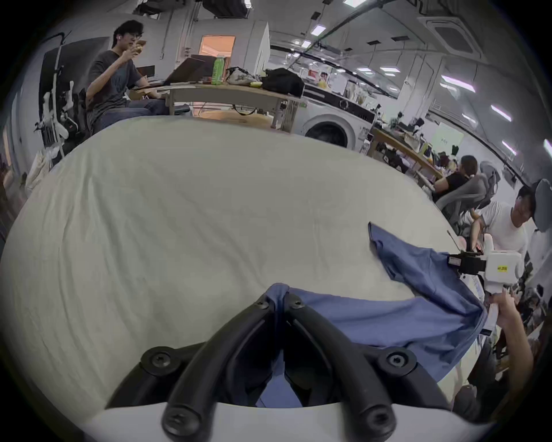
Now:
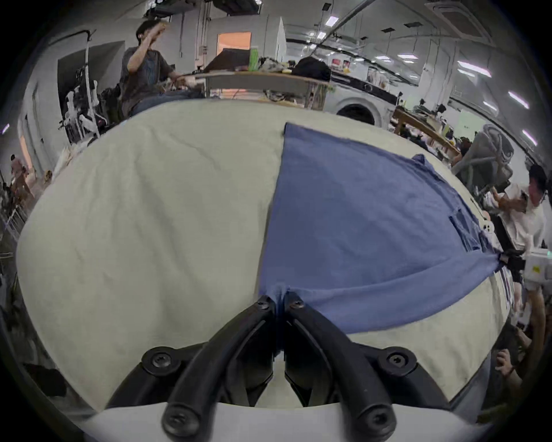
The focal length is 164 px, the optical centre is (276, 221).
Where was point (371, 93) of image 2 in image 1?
[346, 110]
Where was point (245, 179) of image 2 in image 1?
[147, 294]
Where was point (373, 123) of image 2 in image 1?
[345, 143]
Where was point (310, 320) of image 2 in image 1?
on the gripper
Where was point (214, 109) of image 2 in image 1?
[159, 139]
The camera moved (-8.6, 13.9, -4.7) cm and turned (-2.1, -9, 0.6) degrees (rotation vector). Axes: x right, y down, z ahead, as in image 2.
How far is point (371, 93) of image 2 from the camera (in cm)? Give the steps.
In image 1: (346, 110)
Lens distortion: too large to triangulate
Estimated depth ≈ 83.0 cm
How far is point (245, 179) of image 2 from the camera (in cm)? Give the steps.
In image 1: (147, 294)
Lens distortion: too large to triangulate
Estimated depth ≈ 21.4 cm
